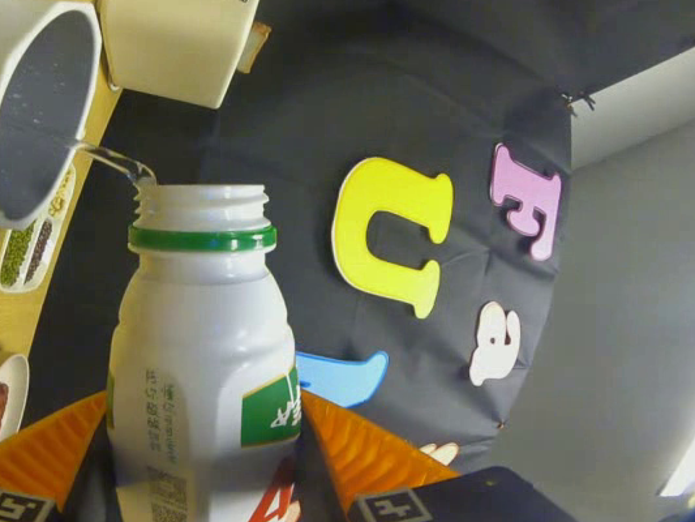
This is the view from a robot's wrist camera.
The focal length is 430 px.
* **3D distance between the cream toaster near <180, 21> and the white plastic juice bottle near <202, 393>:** 36.5 centimeters
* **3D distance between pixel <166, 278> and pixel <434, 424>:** 101.0 centimeters
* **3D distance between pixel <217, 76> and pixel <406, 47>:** 59.7 centimeters
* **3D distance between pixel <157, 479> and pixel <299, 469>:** 4.2 centimeters
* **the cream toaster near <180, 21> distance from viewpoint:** 30.2 centimeters
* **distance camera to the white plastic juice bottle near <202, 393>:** 9.1 centimeters
